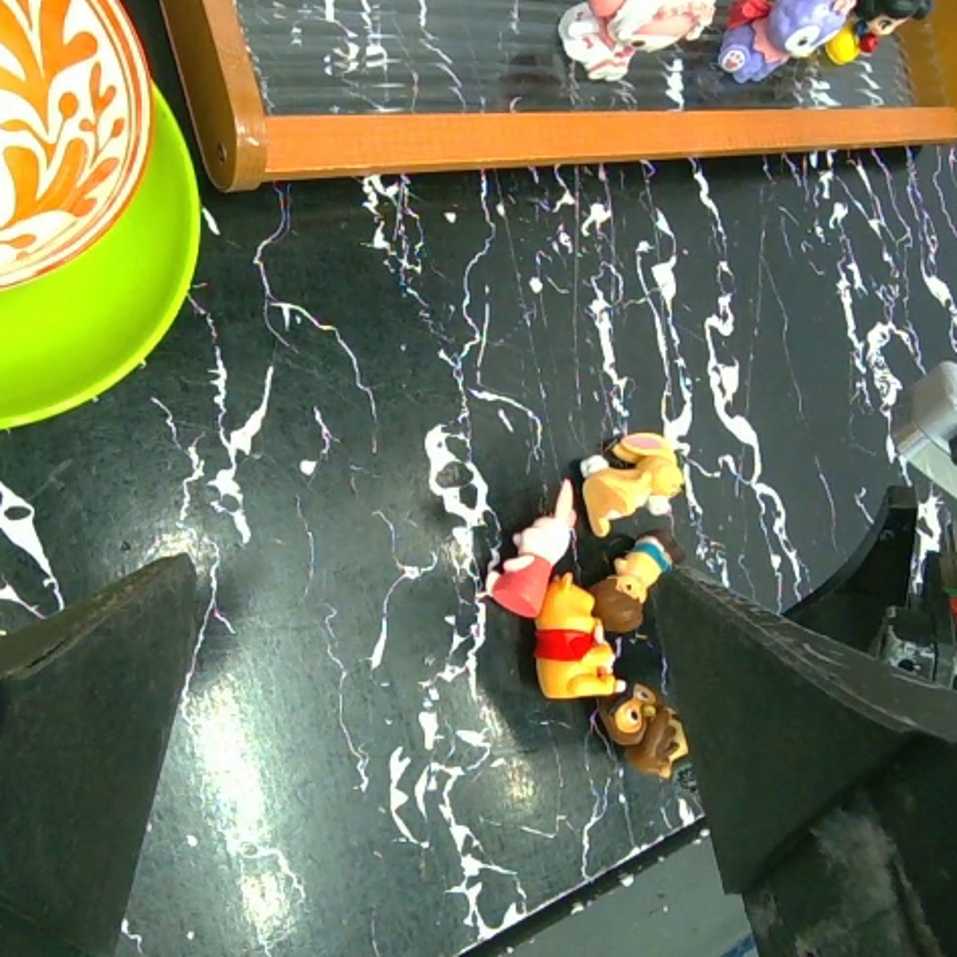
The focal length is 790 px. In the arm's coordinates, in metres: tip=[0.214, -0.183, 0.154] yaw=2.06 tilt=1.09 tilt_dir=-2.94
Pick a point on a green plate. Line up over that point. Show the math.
Green plate: at (13, 371)
Where the gripper would land: (232, 584)
Offset right in the picture ≈ -0.073 m
Offset up in the picture ≈ 0.064 m
Picture right, in the arm's axes = (cos(yaw), sin(yaw)) = (cos(2.06), sin(2.06)) = (-0.470, 0.883)
Picture up, in the arm's axes = (-sin(yaw), cos(yaw)) = (-0.883, -0.470)
Move = offset right · picture right + offset up · picture up = -0.073 · (-0.470, 0.883) + 0.064 · (-0.883, -0.470) = (-0.022, -0.095) m
Target = tip + move = (0.214, -0.183) + (-0.022, -0.095) = (0.192, -0.278) m
Length of the move = √((-0.022)² + (-0.095)²) = 0.098 m
Lined up before the move (within 0.02 m)? 0.098 ≥ 0.02, so no
